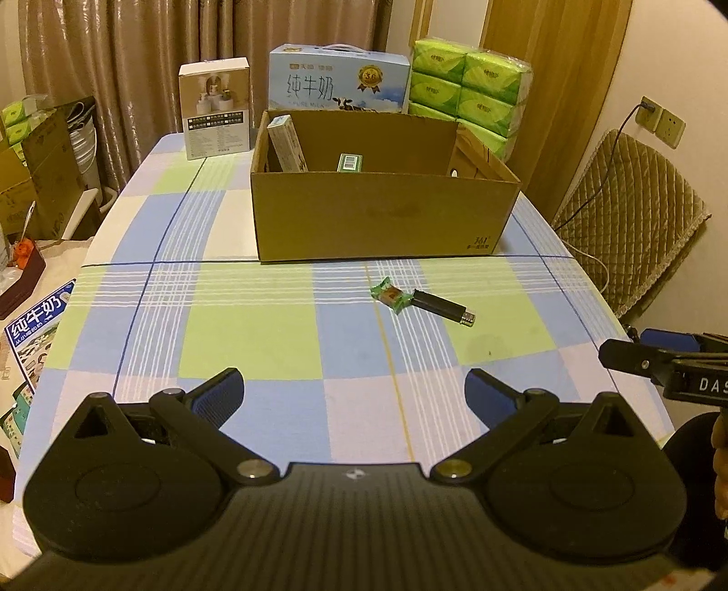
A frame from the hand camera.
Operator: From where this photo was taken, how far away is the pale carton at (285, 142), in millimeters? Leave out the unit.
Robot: 449
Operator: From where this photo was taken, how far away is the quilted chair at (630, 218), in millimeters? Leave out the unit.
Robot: 689
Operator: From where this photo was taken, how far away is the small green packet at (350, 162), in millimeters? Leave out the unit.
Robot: 438
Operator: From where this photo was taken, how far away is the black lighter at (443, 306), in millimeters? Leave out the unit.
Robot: 392
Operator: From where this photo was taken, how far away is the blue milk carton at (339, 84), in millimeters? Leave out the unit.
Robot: 567
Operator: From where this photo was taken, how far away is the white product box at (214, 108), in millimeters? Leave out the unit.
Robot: 525
